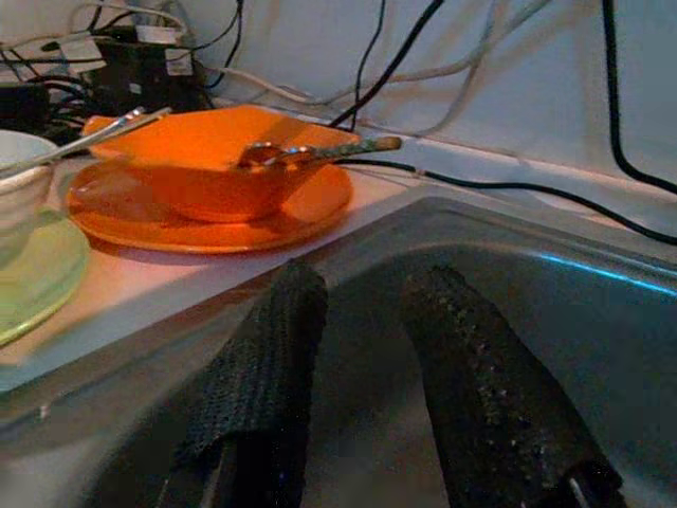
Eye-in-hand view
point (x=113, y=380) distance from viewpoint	17.3 centimetres
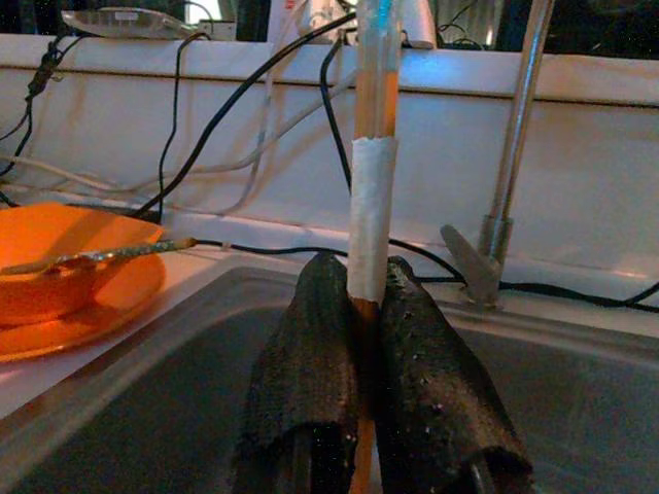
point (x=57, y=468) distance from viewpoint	21.0 centimetres
